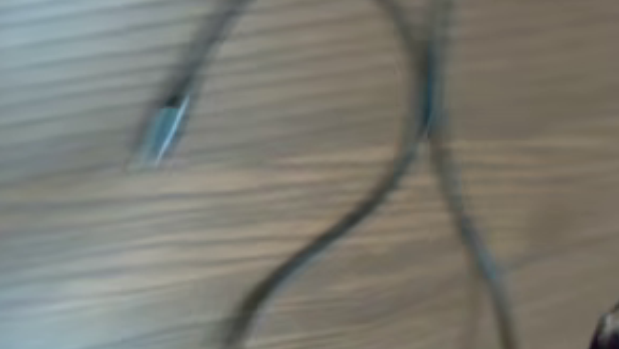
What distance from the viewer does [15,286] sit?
0.920 ft

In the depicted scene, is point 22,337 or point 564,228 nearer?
point 22,337

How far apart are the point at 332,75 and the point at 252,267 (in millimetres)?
99

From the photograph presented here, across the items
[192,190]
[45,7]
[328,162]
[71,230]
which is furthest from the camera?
[328,162]

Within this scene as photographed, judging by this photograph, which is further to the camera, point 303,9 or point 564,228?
point 564,228

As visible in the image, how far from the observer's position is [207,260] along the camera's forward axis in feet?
1.050

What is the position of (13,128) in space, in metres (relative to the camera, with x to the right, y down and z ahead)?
(-0.117, -0.018, 0.266)

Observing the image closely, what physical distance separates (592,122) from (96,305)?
30.2 cm

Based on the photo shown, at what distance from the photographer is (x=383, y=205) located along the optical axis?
0.362 meters

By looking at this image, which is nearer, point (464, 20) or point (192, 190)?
point (192, 190)

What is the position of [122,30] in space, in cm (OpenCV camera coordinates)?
(-7.8, -5.9, 27.8)

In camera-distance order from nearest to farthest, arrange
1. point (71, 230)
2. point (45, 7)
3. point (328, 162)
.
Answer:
point (45, 7)
point (71, 230)
point (328, 162)

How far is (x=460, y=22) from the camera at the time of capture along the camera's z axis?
14.19 inches

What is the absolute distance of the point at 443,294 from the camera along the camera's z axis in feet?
1.297

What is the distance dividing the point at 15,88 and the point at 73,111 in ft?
0.080

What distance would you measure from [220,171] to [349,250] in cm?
8.5

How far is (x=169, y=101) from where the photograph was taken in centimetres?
29.4

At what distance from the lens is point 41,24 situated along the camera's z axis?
26.2 centimetres

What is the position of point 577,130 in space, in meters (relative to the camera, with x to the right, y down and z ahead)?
(0.158, -0.026, 0.419)

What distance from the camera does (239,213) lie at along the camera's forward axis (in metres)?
0.323

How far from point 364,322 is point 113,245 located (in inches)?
5.66

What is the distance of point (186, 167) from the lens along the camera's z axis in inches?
12.00

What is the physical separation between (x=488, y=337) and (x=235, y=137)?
0.676ft
